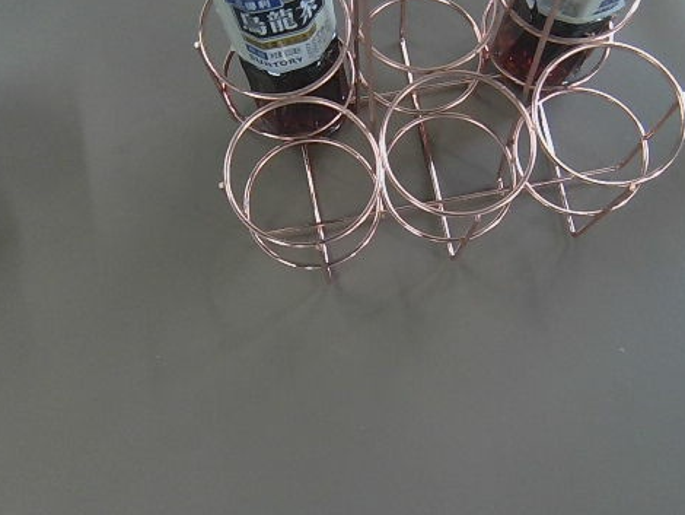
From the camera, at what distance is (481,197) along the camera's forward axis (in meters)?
0.491

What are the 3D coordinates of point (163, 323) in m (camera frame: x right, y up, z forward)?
(-0.126, -0.046, 0.484)

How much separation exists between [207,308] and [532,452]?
24.7 centimetres

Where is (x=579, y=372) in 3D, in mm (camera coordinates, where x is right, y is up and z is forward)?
(165, -80, 461)

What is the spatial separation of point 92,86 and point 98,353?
0.661 ft

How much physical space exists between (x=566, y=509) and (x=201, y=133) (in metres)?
0.371

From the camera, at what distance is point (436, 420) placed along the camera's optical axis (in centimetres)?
45.9

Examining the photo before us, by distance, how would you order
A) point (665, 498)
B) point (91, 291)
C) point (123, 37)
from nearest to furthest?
point (665, 498) < point (91, 291) < point (123, 37)

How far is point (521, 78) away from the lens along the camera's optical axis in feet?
1.519

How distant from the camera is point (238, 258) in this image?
49.1 centimetres

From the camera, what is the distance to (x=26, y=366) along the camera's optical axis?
1.580 ft

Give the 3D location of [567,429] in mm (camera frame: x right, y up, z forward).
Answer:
(154, -118, 453)

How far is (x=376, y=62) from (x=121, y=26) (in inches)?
7.77

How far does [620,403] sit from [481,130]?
0.219 m

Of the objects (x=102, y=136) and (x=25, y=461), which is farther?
(x=102, y=136)

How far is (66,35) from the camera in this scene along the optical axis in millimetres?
537

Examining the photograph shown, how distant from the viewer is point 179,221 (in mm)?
500

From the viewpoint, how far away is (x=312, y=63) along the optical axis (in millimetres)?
395

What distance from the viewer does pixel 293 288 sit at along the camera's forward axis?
1.590 ft

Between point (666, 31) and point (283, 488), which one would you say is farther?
point (666, 31)

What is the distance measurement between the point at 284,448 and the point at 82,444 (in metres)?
0.138

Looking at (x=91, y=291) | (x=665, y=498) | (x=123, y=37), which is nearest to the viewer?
(x=665, y=498)

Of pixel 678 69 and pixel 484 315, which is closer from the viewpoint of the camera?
pixel 484 315
